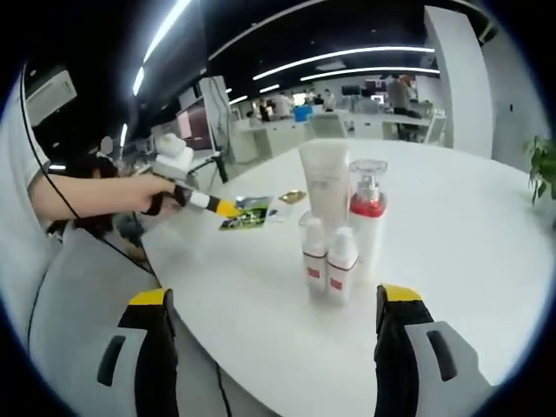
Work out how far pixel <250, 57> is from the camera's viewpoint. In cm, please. 334.5 cm
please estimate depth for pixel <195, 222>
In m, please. 0.506 m
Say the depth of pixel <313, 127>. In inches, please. 81.1 in
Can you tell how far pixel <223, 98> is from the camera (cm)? 374.3 cm
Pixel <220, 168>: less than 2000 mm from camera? yes
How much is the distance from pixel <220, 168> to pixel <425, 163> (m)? 0.923 m
